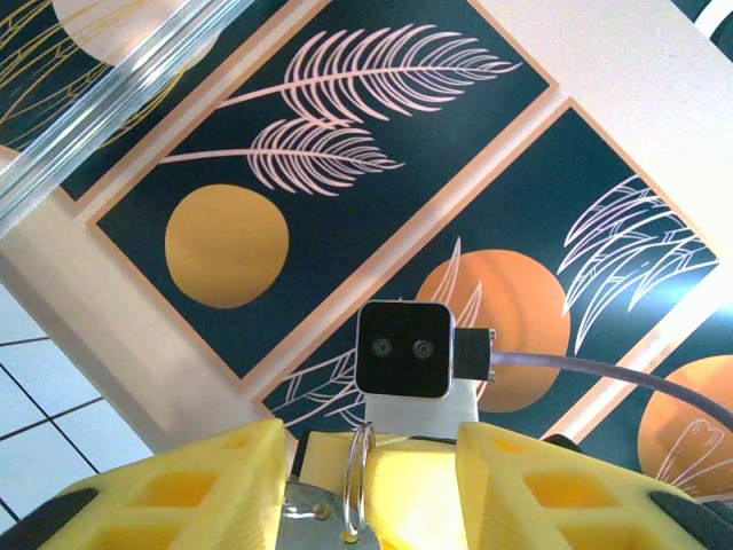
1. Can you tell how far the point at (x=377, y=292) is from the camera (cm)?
64.3
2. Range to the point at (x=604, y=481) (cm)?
6.7
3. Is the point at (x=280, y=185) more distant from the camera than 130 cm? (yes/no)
No
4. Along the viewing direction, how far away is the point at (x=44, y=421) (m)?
0.450
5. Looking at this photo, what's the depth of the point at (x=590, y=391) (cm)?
63.6
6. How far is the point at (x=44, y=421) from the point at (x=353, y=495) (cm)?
48.0
